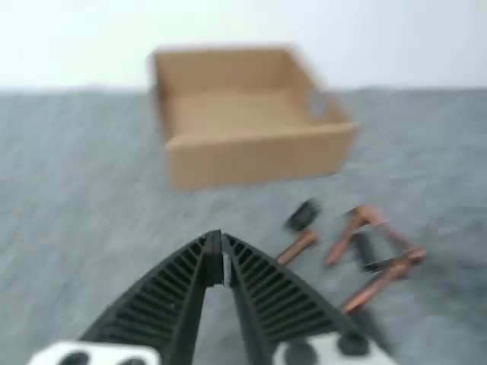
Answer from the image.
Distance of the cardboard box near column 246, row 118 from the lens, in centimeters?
45 cm
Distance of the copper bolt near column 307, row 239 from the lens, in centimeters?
31 cm
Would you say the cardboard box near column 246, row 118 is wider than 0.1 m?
Yes
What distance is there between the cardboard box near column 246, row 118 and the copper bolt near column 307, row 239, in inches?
8 in
